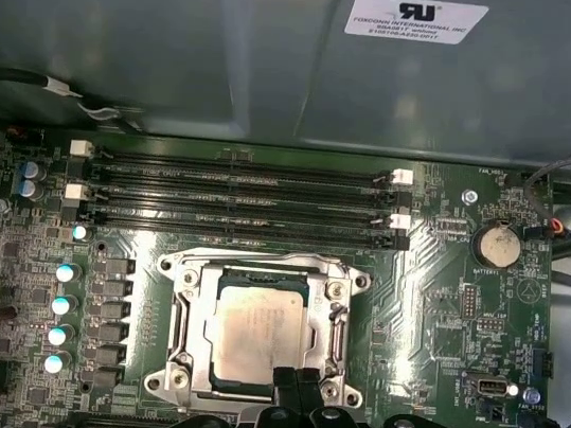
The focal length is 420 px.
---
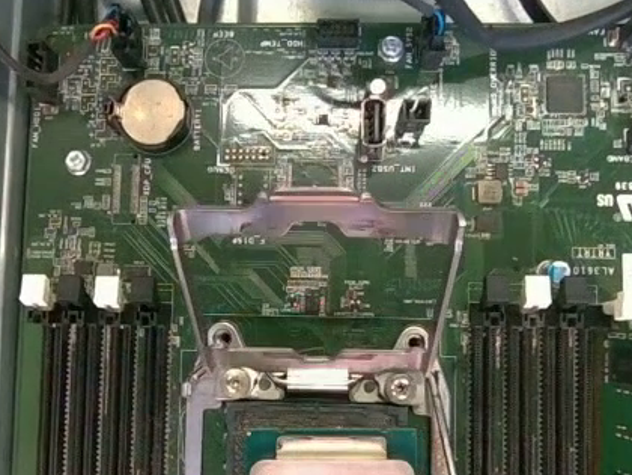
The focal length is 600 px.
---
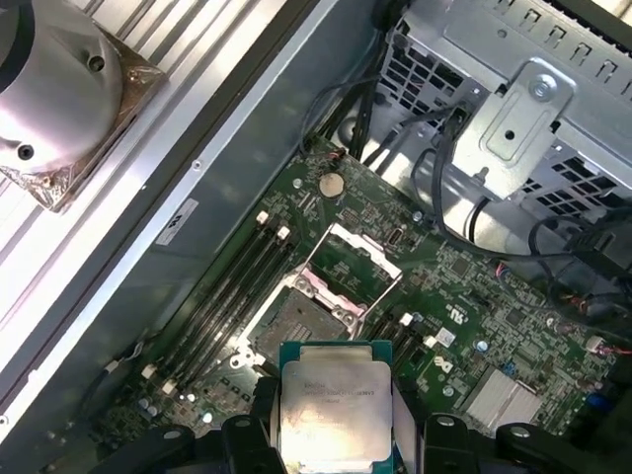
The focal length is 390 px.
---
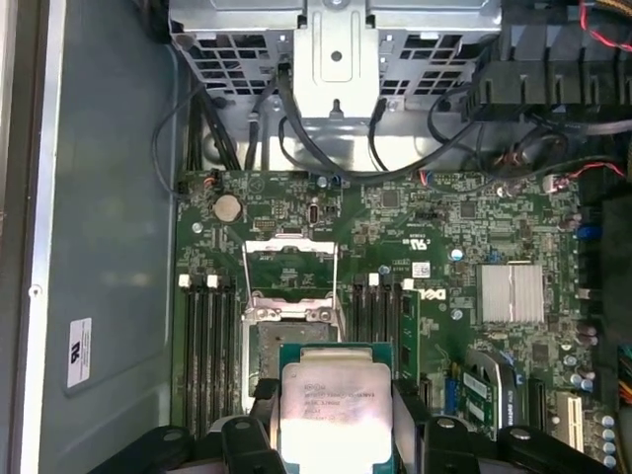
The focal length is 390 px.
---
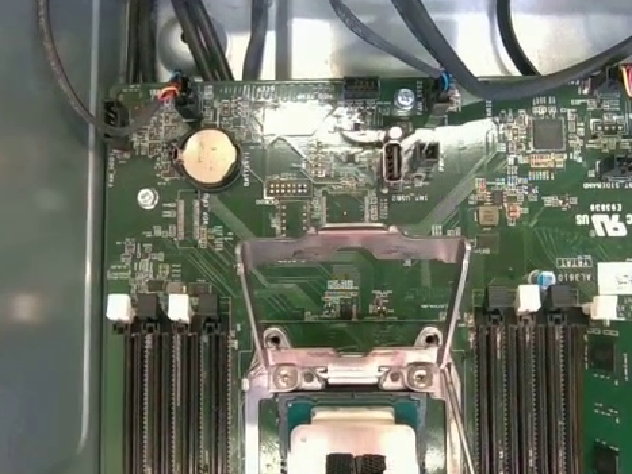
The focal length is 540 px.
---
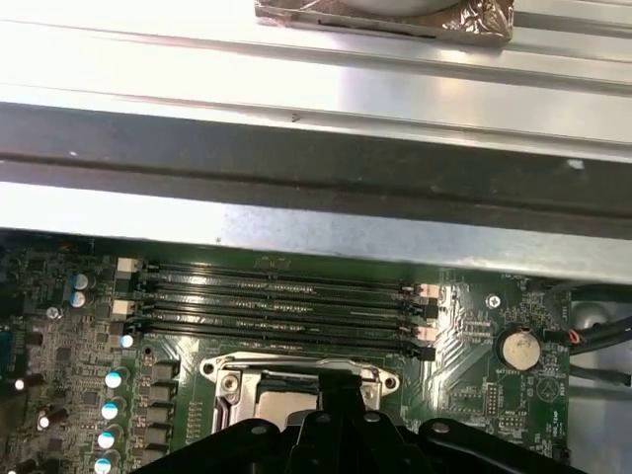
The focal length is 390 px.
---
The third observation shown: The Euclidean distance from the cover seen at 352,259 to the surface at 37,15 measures 28.1cm.
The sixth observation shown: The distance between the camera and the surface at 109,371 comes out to 19.8cm.
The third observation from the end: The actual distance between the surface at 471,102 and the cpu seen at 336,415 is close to 19.7cm.
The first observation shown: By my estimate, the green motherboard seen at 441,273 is 20.8cm from the camera.
